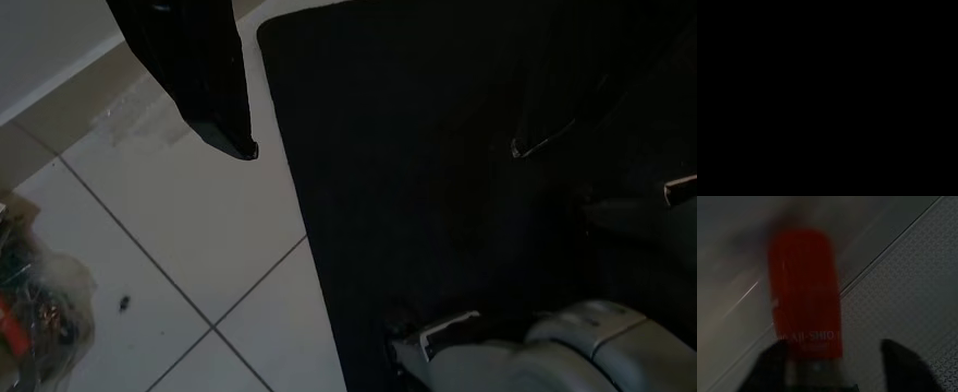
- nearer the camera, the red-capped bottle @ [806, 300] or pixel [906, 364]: pixel [906, 364]
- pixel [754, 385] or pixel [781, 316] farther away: pixel [781, 316]
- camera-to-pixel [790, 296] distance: 0.12 m
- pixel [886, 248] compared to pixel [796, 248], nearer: pixel [796, 248]
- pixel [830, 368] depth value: 0.11 m
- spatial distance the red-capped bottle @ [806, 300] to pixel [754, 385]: 0.04 m
